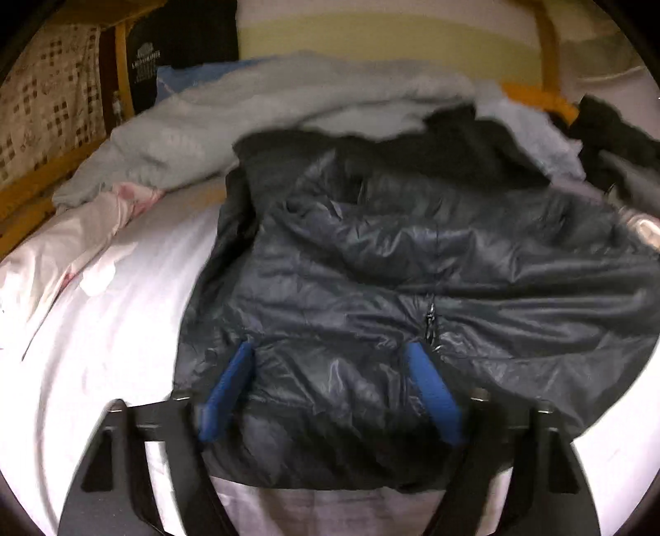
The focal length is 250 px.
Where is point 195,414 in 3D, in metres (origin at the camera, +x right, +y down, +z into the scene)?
(-0.041, 0.043, 0.062)

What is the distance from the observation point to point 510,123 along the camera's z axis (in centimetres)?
42.3

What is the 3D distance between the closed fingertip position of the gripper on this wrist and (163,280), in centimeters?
18.0

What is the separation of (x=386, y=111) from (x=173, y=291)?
54.6 cm

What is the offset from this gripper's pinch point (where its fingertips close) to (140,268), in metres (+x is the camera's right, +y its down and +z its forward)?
(-0.217, -0.043, 0.104)

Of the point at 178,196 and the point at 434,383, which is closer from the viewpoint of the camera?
the point at 434,383

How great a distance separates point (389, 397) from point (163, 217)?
1.418 feet

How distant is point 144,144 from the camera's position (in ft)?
1.441

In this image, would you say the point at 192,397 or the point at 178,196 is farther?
the point at 178,196

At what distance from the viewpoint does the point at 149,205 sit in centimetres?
44.5

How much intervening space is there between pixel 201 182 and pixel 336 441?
1.917 ft

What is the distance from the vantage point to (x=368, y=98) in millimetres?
468

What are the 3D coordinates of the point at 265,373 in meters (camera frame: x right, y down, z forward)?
(-0.030, 0.046, 0.111)

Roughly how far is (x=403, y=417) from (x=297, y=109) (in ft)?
1.789

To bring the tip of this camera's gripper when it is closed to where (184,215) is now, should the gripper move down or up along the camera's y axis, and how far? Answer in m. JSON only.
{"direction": "up", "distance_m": 0.131}

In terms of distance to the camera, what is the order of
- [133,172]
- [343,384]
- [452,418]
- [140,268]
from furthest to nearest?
[133,172] → [140,268] → [343,384] → [452,418]

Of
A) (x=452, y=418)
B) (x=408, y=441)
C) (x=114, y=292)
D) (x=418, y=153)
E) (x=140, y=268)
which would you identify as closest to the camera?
(x=452, y=418)

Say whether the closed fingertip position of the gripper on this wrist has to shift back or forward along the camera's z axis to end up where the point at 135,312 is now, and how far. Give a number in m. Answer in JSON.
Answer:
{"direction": "forward", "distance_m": 0.044}

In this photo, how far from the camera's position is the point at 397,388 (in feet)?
0.325

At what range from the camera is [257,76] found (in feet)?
1.562

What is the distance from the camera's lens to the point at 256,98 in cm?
43.6

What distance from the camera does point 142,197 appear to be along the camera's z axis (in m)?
0.439

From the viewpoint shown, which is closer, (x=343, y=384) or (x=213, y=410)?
(x=213, y=410)

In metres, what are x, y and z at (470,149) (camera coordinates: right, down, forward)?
(0.245, -0.218, 0.351)

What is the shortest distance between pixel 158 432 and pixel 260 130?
53.5 cm

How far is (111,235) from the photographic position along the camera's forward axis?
0.349m

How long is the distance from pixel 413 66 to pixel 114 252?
32.97 inches
